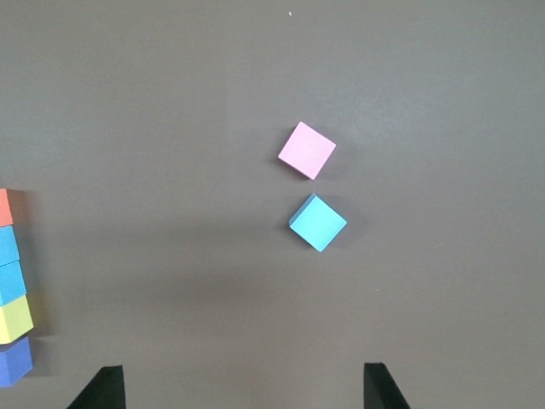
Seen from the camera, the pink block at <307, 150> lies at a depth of 58.2 cm.
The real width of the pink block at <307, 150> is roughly 6.0 cm.
